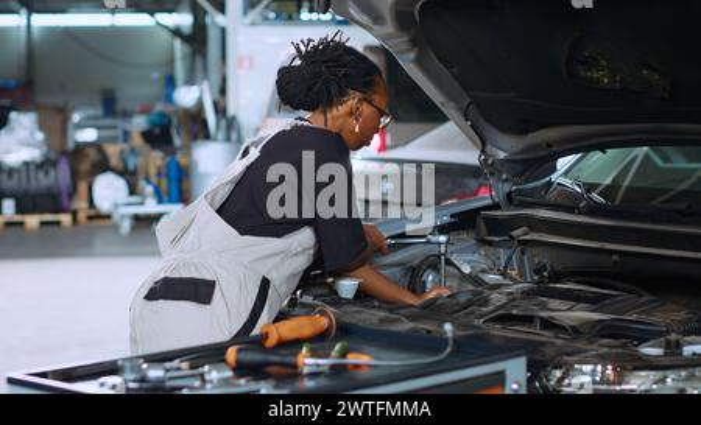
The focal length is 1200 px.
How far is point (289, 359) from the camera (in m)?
2.32
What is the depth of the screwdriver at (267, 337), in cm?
253.5
